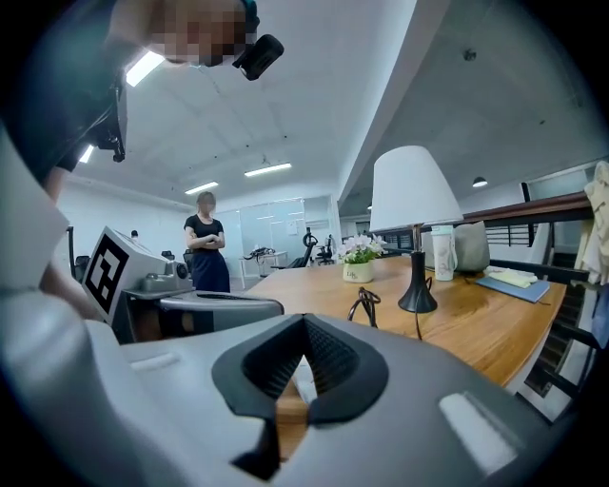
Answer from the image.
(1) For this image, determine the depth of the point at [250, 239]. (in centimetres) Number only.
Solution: 431.0
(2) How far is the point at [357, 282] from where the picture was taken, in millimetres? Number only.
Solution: 532
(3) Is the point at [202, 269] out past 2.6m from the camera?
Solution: No
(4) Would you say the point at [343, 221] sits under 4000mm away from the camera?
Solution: No
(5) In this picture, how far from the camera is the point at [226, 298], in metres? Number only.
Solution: 0.133
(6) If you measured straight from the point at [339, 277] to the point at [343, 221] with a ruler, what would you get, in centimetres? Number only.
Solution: 550.8
